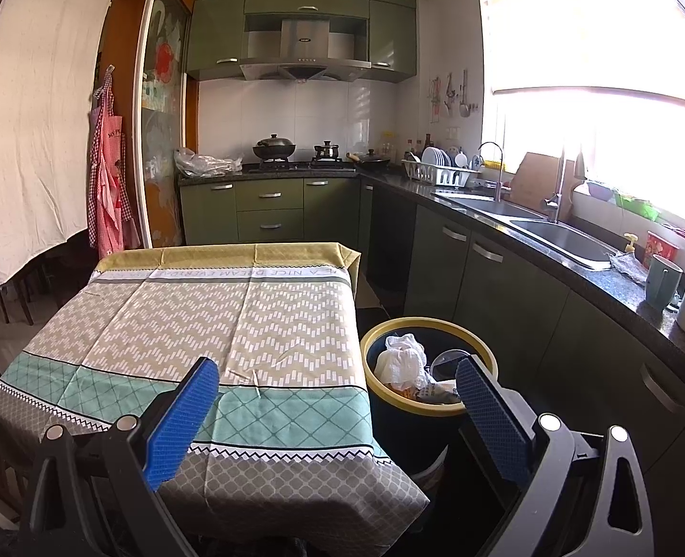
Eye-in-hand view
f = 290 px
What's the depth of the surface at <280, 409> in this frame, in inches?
11 inches
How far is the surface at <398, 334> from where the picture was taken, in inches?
21 inches
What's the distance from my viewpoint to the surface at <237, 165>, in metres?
1.97 metres
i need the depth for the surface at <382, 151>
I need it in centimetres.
243 centimetres
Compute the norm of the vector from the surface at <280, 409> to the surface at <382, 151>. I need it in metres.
2.52 metres
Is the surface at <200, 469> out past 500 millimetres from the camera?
no
